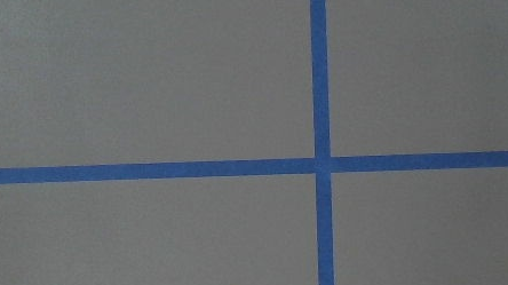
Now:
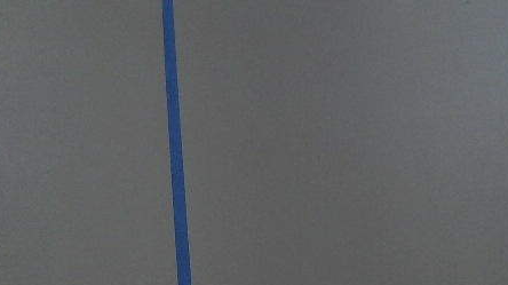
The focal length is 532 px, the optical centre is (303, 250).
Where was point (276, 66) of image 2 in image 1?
out of view
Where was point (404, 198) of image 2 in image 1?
out of view
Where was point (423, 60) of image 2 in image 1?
out of view
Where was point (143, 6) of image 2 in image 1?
out of view
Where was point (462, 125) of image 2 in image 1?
out of view
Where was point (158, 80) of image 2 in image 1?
out of view
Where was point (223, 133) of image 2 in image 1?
out of view
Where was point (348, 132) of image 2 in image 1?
out of view
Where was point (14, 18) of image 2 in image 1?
out of view
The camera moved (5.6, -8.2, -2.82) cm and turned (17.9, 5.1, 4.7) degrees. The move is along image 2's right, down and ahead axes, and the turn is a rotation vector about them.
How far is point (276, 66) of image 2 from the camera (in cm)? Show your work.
In image 1: out of view, so can't triangulate
Depth ≈ 46.3 cm
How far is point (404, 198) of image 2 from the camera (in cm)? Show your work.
In image 1: out of view, so can't triangulate
Depth ≈ 43.3 cm
